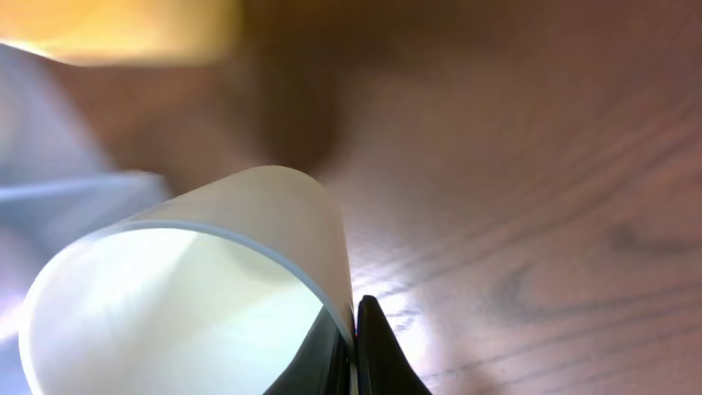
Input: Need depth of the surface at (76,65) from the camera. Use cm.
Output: 21.7cm
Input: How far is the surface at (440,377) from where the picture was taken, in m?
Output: 0.242m
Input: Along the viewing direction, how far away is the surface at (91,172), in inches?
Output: 9.1in
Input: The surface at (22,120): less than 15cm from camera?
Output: No
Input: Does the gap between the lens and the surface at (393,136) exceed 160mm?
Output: Yes
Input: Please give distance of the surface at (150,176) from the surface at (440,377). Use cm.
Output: 23.5cm
